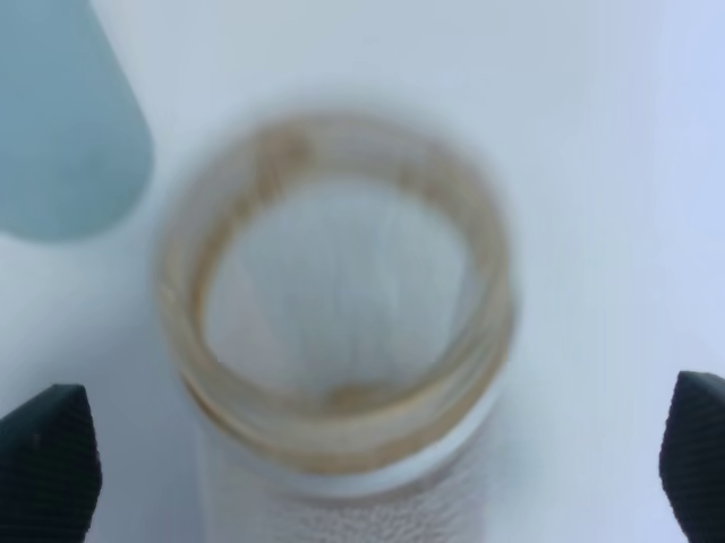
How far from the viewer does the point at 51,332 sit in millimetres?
215

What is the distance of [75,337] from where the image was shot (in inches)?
8.42
